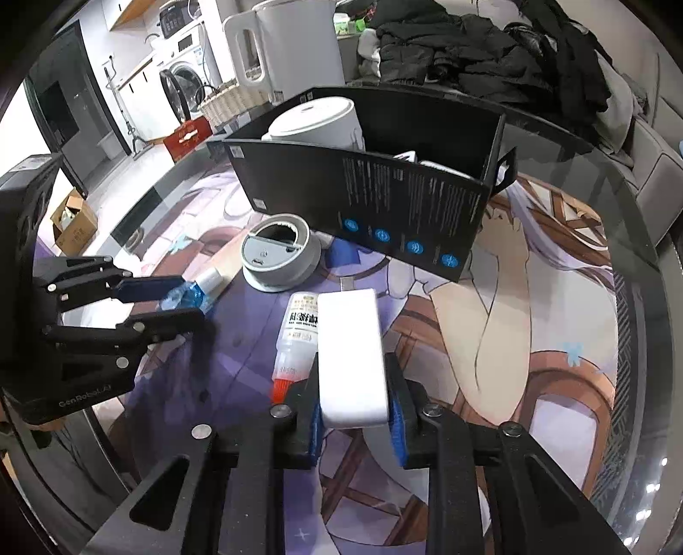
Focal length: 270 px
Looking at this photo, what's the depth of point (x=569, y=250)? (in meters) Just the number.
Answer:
0.154
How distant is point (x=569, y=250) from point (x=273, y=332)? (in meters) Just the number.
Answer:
0.231
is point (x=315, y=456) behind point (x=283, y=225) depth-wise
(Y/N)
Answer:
N
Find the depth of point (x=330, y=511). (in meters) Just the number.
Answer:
0.091
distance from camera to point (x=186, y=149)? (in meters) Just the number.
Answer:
1.113
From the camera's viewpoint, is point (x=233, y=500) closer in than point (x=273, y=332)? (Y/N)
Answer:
Y
